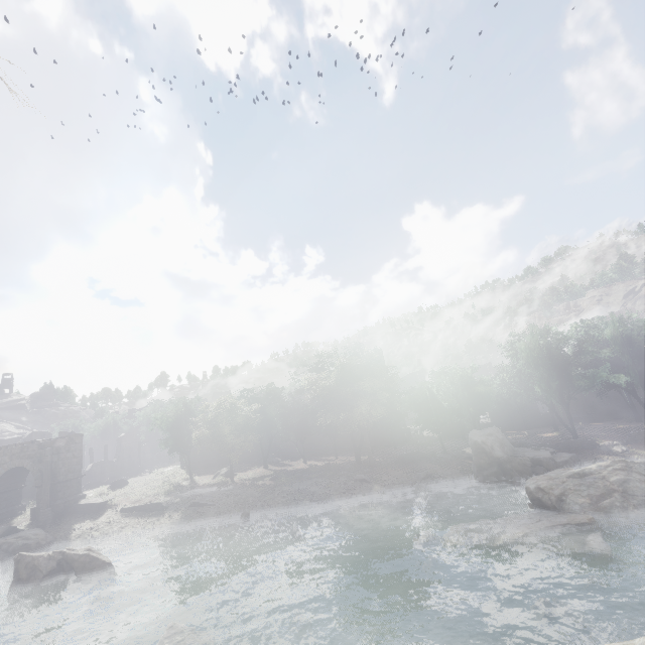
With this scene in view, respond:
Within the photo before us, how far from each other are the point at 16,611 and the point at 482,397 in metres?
36.5

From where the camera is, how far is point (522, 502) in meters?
22.9

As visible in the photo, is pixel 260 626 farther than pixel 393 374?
No

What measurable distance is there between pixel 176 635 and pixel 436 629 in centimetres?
960

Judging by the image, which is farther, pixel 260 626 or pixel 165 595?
pixel 165 595

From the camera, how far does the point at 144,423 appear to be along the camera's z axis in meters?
66.2

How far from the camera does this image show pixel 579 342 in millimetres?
30266

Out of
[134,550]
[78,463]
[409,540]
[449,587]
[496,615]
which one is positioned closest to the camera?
[496,615]

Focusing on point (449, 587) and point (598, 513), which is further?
point (598, 513)

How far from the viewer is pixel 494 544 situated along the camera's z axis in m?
16.4

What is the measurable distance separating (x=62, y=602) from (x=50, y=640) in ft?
11.6

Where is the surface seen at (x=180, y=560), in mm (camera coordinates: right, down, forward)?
(-8699, 14643, 19812)

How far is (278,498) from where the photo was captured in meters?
26.5

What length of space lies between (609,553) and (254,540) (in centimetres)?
1874

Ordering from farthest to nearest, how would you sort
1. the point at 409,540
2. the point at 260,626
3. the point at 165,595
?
the point at 409,540, the point at 165,595, the point at 260,626

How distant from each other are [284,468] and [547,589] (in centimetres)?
2718

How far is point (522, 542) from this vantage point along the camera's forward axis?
15.9m

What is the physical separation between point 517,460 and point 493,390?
7.96m

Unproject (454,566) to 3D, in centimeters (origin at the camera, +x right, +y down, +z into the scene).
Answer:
(661, 1228, 1620)

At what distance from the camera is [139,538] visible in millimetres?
22797

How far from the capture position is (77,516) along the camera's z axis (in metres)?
26.6

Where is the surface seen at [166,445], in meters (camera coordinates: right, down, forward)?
(-16.39, 12.99, 33.94)

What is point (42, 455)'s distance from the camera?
28.3 metres
